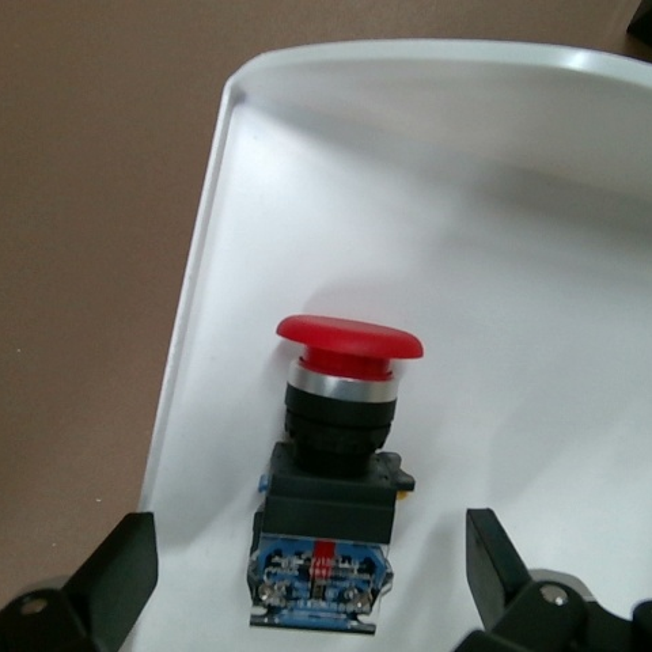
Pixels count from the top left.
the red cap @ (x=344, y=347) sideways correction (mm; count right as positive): +10
